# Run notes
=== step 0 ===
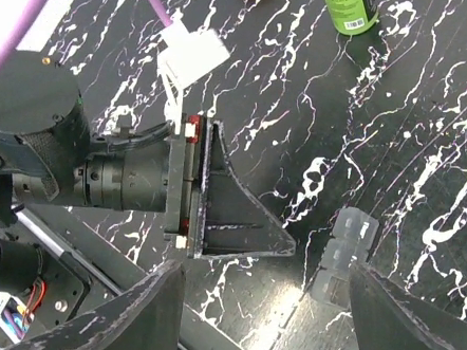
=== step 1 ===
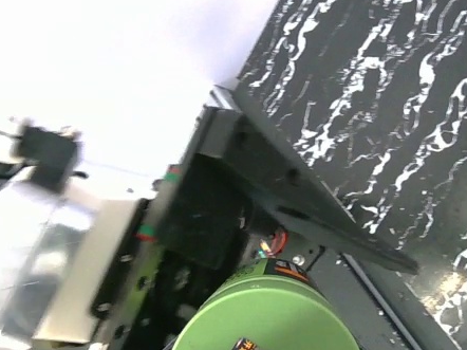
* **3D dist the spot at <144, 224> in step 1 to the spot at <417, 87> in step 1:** 0.356 m
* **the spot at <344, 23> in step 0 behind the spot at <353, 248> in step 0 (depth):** 0.072 m
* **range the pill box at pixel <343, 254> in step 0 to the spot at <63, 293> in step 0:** 0.338 m
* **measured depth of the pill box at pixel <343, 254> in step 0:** 0.360 m
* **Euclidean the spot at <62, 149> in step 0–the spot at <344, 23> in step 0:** 0.318 m
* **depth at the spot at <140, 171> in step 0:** 0.297 m
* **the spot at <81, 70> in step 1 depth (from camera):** 0.708 m
